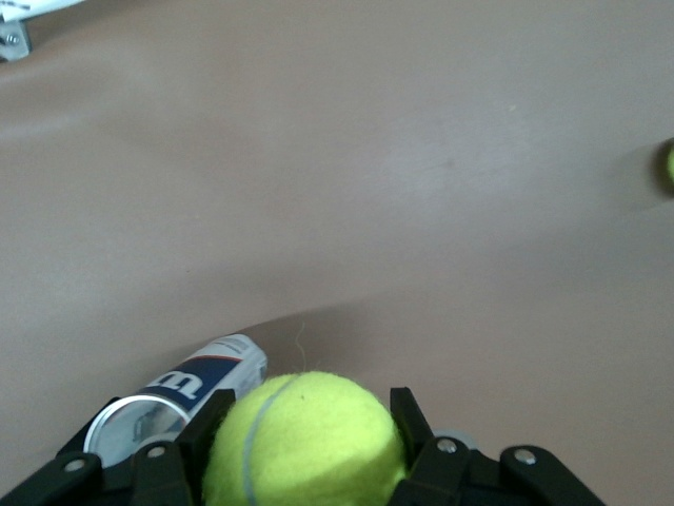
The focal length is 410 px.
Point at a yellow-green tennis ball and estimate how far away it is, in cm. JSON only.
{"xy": [310, 440], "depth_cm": 11.4}
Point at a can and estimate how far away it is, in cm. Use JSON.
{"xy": [153, 415], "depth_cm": 27.9}
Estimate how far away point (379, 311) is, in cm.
45.4
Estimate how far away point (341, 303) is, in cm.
45.3
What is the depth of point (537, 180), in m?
0.446
